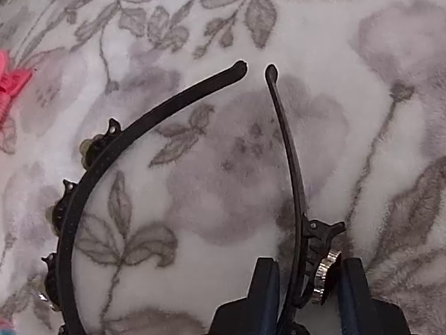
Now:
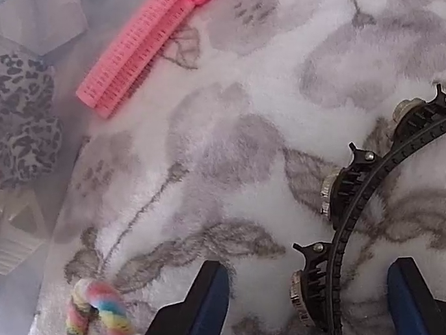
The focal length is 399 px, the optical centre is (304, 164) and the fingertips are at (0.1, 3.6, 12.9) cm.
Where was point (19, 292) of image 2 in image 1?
out of view
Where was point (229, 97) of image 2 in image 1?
[33, 174]
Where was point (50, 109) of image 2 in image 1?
out of view
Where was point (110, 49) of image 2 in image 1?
out of view
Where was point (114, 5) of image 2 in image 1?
out of view
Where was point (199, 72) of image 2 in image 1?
[16, 155]
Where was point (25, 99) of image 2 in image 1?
out of view
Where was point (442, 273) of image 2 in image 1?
[168, 287]
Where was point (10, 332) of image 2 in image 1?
out of view
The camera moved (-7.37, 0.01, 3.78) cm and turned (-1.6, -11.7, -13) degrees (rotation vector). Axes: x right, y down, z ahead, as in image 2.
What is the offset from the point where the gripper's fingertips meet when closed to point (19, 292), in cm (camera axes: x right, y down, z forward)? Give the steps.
In image 1: out of view, so can't triangulate
Depth by eye ≈ 16.0 cm
Right of the camera ≈ -14.7 cm
Down from the camera ≈ 6.6 cm
From the fingertips = (right, down, depth) - fingertips = (-14.7, 6.6, 16.0) - (0.1, 3.6, 12.9) = (-14.8, 3.0, 3.1) cm
Between the fingers? no
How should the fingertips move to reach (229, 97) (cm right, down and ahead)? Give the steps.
In image 1: (33, 174)
Lens distortion: too large to triangulate
Depth by eye ≈ 17.3 cm
Right of the camera = (x - centre x) × depth / focal length = (229 - 304) × 17.3 / 399 = -3.3 cm
Down from the camera = (y - centre y) × depth / focal length = (97 - 164) × 17.3 / 399 = -2.9 cm
From the fingertips = (right, down, depth) - fingertips = (-3.3, -2.9, 17.3) - (0.1, 3.6, 12.9) = (-3.4, -6.5, 4.4) cm
Between the fingers? no
